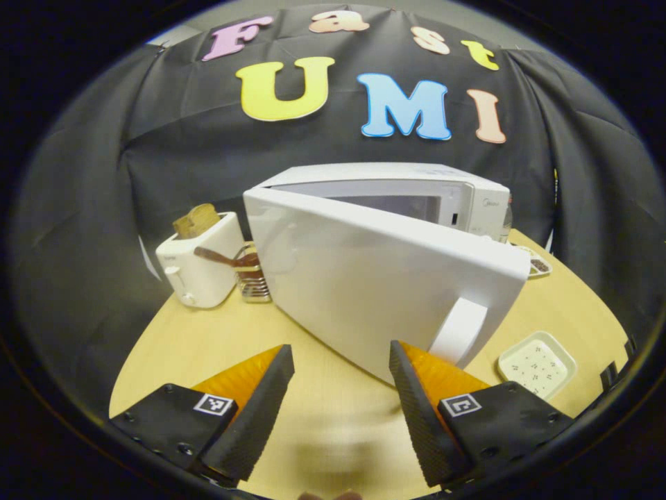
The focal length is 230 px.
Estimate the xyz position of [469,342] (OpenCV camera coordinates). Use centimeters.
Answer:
(8.6, 6.7, 11.0)

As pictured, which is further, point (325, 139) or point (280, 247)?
point (325, 139)

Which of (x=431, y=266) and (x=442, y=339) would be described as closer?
(x=442, y=339)

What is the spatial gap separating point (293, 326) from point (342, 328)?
0.168m

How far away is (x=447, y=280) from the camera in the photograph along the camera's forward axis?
0.137 metres

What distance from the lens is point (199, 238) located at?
412mm

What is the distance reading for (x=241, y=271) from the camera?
437 millimetres

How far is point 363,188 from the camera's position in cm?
34.0

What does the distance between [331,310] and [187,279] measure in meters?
0.333

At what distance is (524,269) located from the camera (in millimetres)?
97

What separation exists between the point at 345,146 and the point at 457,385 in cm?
80.4

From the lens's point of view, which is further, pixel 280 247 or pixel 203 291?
pixel 203 291

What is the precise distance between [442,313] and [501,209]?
285mm

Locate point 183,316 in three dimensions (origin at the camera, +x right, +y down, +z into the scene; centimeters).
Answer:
(-36.1, 17.6, 42.1)

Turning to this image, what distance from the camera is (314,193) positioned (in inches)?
13.82

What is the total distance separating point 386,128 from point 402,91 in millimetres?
202

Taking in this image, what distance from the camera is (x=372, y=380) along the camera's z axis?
0.284 meters

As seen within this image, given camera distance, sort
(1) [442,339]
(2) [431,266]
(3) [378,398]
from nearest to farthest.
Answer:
(1) [442,339], (2) [431,266], (3) [378,398]

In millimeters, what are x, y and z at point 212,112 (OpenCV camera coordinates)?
(-425, -543, 540)

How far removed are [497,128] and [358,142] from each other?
2.121 ft

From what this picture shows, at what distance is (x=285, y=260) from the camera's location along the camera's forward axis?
308mm

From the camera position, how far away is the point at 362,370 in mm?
303

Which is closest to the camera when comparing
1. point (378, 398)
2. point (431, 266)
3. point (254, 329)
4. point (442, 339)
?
point (442, 339)
